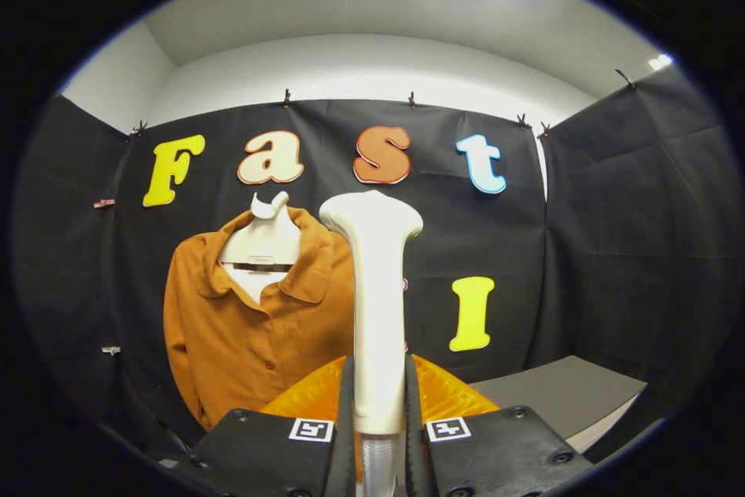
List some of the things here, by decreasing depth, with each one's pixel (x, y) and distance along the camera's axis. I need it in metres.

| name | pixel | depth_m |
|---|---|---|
| yellow letter | [472, 292] | 0.841 |
| brown letter s | [382, 159] | 0.816 |
| yellow letter | [280, 164] | 0.761 |
| white clothes hanger | [271, 238] | 0.382 |
| brown button-up shirt | [227, 351] | 0.326 |

